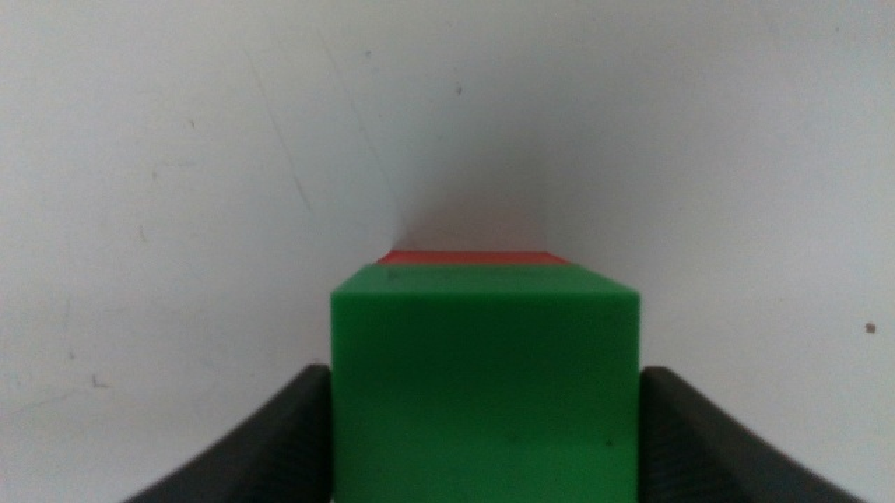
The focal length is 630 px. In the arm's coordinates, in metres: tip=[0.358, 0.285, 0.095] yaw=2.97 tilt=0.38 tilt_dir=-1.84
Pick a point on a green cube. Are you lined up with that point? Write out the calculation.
Green cube: at (487, 377)
Spot straight below the gripper: (477, 425)
Gap right in the picture ≈ 0.001 m
Gap up in the picture ≈ 0.012 m
Picture right, in the arm's axes = (cos(yaw), sin(yaw)) = (cos(2.97), sin(2.97)) = (-0.985, 0.171)
Picture up, in the arm's axes = (-sin(yaw), cos(yaw)) = (-0.171, -0.985)
Move = gap right × picture right + gap up × picture up = 0.001 × (-0.985, 0.171) + 0.012 × (-0.171, -0.985) = (-0.003, -0.012) m
New position = tip + move = (0.358, 0.285) + (-0.003, -0.012) = (0.355, 0.273) m
Length of the move = √((-0.003)² + (-0.012)²) = 0.012 m
Lined up (within 0.02 m)? 0.012 < 0.02, so yes
